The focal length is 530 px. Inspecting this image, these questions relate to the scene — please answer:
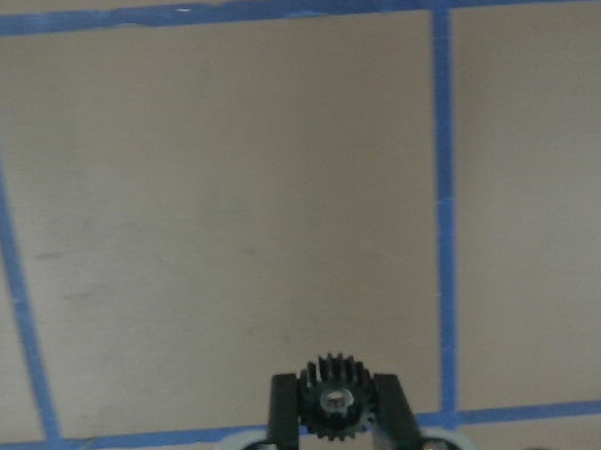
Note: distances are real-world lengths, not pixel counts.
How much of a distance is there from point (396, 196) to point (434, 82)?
0.207ft

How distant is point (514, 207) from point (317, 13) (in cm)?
15.0

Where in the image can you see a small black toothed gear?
[334, 397]

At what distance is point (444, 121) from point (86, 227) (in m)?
0.20

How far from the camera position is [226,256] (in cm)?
29.8

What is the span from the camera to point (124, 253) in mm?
295

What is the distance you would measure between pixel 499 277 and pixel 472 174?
0.06m

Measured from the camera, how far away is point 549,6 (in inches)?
10.53

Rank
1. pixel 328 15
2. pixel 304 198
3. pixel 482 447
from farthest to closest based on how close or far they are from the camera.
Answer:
pixel 482 447 → pixel 304 198 → pixel 328 15

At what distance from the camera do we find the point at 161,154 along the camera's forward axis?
28.1 centimetres

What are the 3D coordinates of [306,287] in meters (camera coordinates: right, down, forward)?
(0.004, 0.035, 0.304)

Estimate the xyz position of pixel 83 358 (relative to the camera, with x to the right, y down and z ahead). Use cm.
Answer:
(-12.6, 7.8, 31.1)

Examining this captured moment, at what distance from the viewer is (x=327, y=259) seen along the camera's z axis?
300 mm

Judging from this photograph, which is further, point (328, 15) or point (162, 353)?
point (162, 353)

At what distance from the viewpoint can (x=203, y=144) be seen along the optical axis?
281mm

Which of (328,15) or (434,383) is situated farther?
(434,383)

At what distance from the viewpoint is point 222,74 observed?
0.890 ft

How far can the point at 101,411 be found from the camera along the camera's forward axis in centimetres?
32.1
